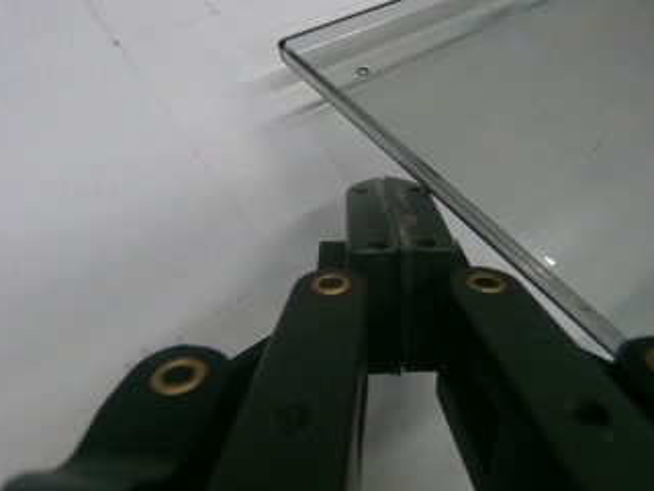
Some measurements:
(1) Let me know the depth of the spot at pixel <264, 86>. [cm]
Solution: 13.0
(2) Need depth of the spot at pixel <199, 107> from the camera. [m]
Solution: 0.125
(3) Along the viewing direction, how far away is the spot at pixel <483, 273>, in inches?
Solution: 3.1
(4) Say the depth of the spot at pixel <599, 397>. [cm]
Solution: 5.0
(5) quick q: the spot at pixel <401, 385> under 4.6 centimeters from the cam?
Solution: no
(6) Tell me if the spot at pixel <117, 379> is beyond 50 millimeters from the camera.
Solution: yes
